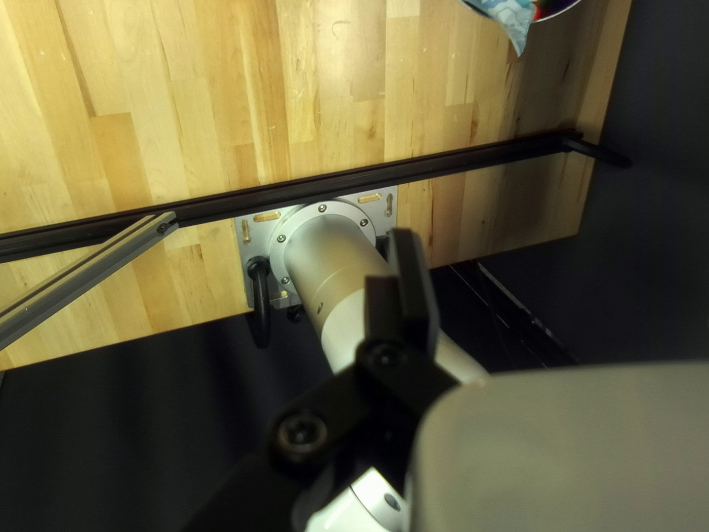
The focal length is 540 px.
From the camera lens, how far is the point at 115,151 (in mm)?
487

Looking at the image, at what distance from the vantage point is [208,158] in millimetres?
521

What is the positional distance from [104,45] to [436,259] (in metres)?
0.441

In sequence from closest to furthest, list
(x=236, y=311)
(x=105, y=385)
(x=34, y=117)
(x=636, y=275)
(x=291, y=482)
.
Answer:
(x=291, y=482) < (x=34, y=117) < (x=236, y=311) < (x=636, y=275) < (x=105, y=385)

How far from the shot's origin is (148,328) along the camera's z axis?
0.595 m

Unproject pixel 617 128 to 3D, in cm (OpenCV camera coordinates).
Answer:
(32.4, -17.0, 67.1)

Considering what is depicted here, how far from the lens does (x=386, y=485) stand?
0.385 metres

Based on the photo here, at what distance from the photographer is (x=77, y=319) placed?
22.02 inches

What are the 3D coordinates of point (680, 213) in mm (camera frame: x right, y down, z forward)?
(371, -59, 620)

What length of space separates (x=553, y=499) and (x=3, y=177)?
1.742 feet

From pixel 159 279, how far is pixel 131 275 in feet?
0.093

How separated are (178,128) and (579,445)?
493 mm

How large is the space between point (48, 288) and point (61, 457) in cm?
42.5

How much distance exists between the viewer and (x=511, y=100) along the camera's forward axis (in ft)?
2.006

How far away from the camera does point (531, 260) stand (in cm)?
86.4

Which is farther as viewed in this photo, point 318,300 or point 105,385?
point 105,385

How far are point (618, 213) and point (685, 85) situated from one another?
0.171 metres

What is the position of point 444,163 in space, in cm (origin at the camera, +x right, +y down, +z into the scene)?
(10.1, -11.6, 60.9)

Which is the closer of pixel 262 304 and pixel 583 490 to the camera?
pixel 583 490

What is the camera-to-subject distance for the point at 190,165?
0.518 m

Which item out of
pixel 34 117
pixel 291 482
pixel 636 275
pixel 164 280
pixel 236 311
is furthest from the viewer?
pixel 636 275

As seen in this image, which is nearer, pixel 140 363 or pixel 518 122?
pixel 518 122

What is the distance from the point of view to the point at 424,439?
74 mm
